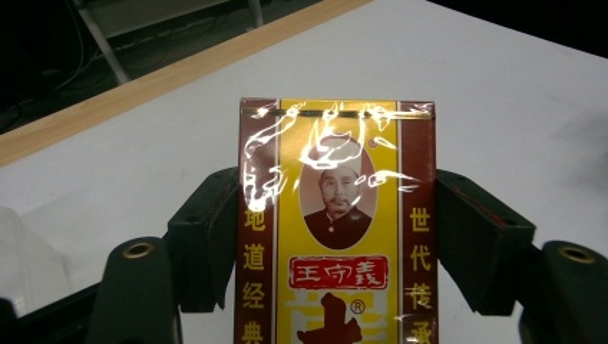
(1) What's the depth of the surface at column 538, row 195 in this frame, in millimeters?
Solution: 231 mm.
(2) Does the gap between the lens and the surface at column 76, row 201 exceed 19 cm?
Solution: Yes.
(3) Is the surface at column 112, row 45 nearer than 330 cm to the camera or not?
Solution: Yes.
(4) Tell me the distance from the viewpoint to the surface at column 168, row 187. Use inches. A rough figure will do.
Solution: 10 in.
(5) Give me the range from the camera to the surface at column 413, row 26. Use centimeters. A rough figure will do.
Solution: 40 cm.
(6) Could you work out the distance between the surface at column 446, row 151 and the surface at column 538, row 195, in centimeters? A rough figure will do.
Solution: 7 cm.
